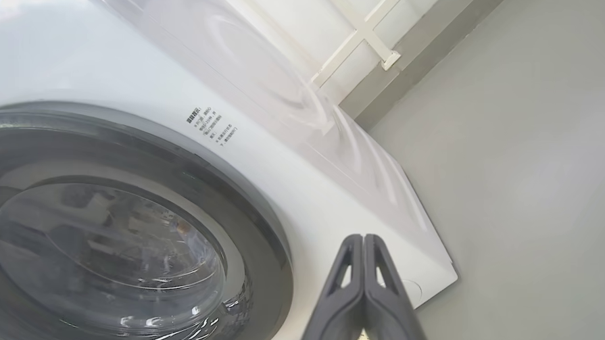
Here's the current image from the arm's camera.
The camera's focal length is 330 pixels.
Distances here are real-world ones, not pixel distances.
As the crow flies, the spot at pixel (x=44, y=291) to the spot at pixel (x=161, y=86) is 39.8 centimetres.
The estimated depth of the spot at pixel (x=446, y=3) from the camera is 119.0 centimetres.
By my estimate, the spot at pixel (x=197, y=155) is 38.3 centimetres from the camera.
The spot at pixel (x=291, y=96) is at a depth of 58.2 centimetres.
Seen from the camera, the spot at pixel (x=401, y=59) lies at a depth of 121.2 centimetres.
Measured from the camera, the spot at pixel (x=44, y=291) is 53.0 centimetres away.
